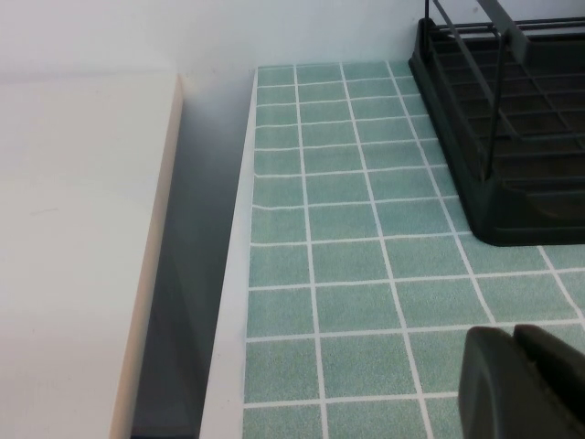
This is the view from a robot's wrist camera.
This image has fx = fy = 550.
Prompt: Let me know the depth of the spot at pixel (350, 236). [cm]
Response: 37.7 cm, roughly.

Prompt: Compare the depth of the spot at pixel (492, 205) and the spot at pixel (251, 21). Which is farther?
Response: The spot at pixel (251, 21), I'd say.

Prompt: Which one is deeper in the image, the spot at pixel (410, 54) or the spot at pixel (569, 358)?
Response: The more distant is the spot at pixel (410, 54).

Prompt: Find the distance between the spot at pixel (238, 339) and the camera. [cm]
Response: 30.5 cm or so.

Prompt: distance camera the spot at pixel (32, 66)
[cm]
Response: Close to 60.3 cm.

